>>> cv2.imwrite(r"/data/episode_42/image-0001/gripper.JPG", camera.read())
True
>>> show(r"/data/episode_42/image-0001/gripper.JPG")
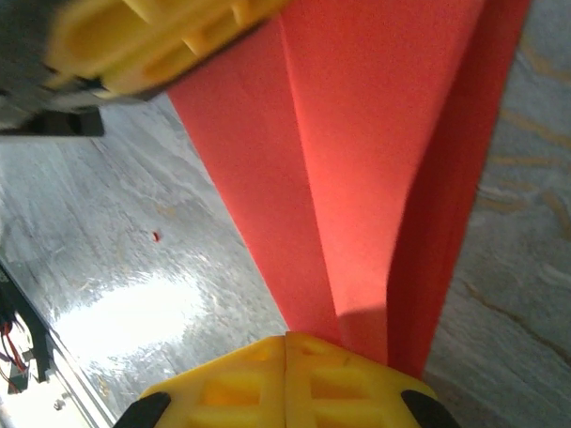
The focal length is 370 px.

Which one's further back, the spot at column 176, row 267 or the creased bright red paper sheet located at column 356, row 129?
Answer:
In this photo, of the spot at column 176, row 267 and the creased bright red paper sheet located at column 356, row 129, the more distant one is the spot at column 176, row 267.
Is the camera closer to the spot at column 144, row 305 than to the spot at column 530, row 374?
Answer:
Nope.
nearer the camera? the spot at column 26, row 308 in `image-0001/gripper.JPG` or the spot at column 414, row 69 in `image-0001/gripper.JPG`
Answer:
Comparing how far the spot at column 26, row 308 in `image-0001/gripper.JPG` and the spot at column 414, row 69 in `image-0001/gripper.JPG` are from the camera, the nearer is the spot at column 414, row 69 in `image-0001/gripper.JPG`.
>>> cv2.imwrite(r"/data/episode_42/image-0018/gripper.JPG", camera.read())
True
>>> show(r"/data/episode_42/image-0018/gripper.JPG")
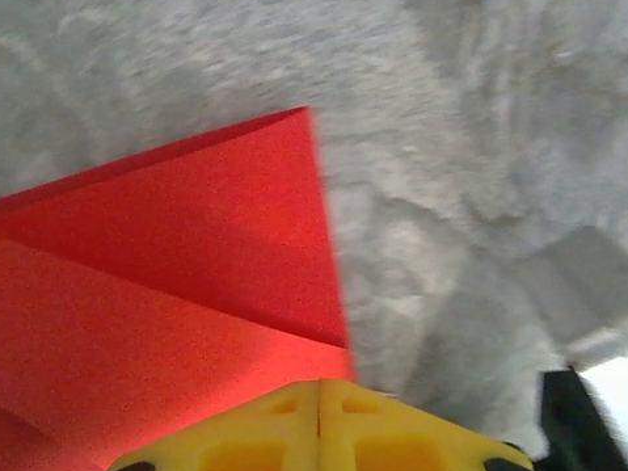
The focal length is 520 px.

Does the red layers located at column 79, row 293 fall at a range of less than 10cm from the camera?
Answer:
Yep.
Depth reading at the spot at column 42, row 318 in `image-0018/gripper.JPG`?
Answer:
In camera coordinates, the spot at column 42, row 318 in `image-0018/gripper.JPG` has a depth of 8.3cm.
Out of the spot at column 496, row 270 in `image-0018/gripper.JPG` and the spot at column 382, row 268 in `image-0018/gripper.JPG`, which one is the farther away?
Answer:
Of the two, the spot at column 496, row 270 in `image-0018/gripper.JPG` and the spot at column 382, row 268 in `image-0018/gripper.JPG`, the farther is the spot at column 496, row 270 in `image-0018/gripper.JPG`.
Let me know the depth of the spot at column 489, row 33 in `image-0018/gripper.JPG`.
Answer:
Relative to the camera, the spot at column 489, row 33 in `image-0018/gripper.JPG` sits at a depth of 15.7cm.
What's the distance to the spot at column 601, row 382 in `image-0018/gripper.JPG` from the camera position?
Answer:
The depth of the spot at column 601, row 382 in `image-0018/gripper.JPG` is 9.9cm.
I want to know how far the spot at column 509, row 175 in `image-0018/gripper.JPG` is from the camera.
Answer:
The spot at column 509, row 175 in `image-0018/gripper.JPG` has a depth from the camera of 18.0cm.
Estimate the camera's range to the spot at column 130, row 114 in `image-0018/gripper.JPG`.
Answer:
By my estimate, the spot at column 130, row 114 in `image-0018/gripper.JPG` is 9.1cm from the camera.
